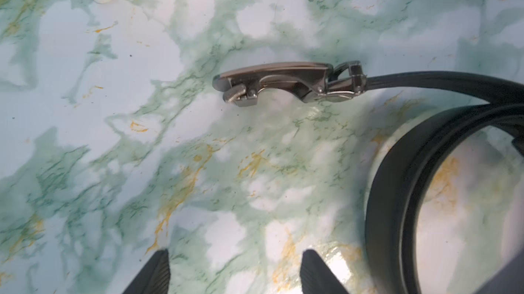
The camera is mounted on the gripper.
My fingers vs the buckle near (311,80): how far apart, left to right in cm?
5.3 centimeters right
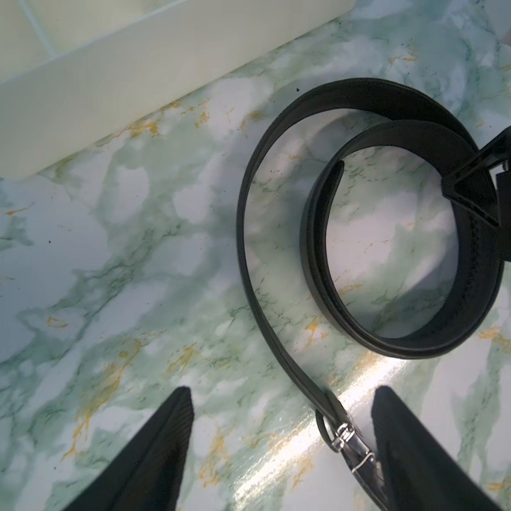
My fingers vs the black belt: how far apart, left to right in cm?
10.8 centimeters right
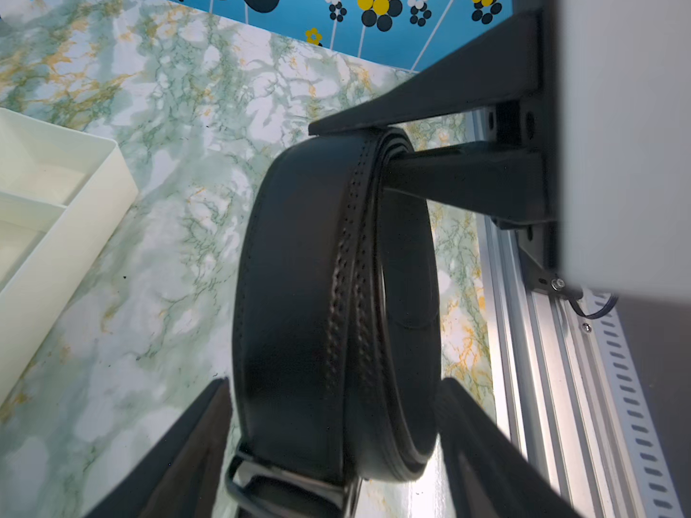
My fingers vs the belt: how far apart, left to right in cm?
0.3 centimeters right
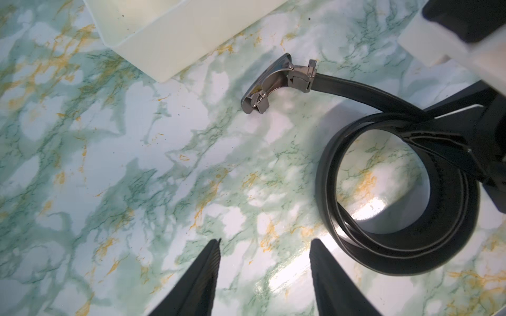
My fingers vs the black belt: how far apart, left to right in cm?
15.4 centimeters right
